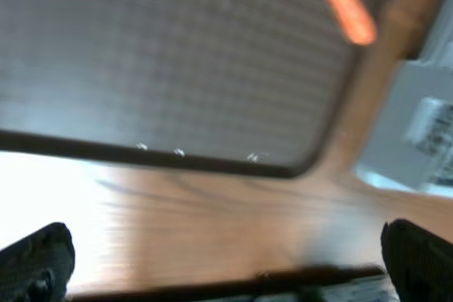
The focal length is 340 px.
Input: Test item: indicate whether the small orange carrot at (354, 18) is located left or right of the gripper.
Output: right
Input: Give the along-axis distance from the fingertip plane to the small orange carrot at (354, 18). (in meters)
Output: about 0.294 m
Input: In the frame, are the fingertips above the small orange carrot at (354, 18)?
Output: no
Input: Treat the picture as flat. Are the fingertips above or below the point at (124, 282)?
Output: above
